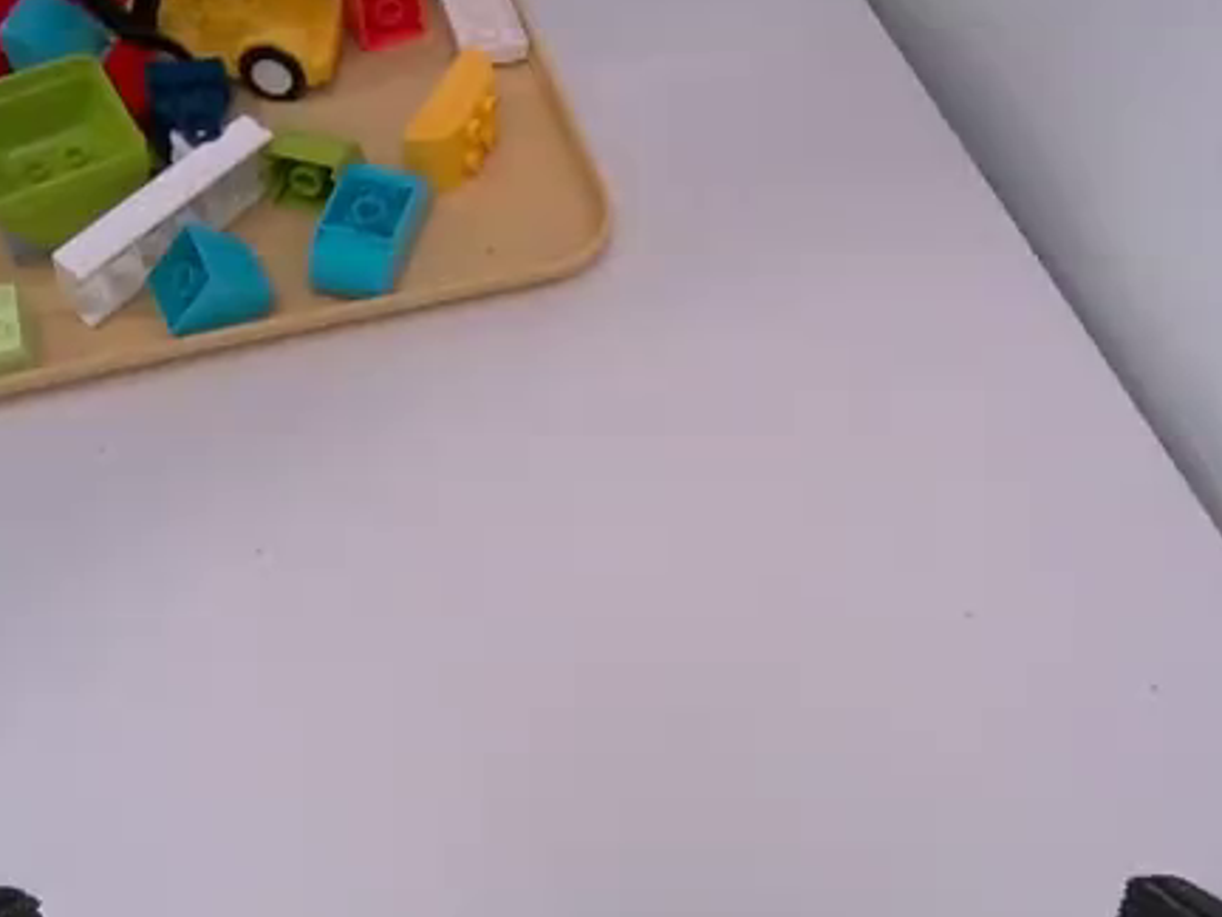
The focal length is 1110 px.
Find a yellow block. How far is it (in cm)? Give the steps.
Pixel: (451, 131)
Edges: (425, 174), (493, 76)
Size in the image = √((493 - 425)² + (174 - 76)²) = 119 px
True size ≈ 5.2 cm
Distance from the camera = focal length · true size / size in the image = 1110 · 5.2 / 119 = 48.5 cm
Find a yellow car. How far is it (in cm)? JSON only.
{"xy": [270, 29], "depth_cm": 48.9}
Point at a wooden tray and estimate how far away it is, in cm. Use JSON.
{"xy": [533, 216], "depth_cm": 47.4}
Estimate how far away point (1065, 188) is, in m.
0.494
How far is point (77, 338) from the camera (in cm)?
42.9
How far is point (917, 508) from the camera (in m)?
0.420
